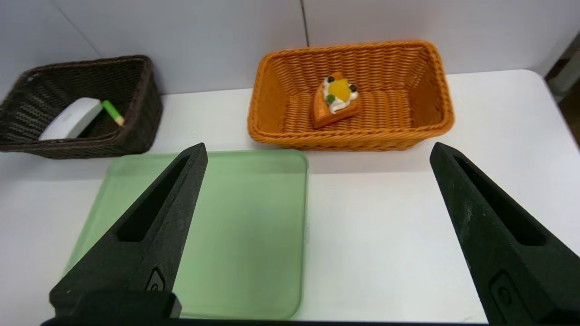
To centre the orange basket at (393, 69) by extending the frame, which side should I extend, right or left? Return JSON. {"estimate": "right"}
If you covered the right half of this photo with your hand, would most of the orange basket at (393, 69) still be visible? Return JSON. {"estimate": "no"}
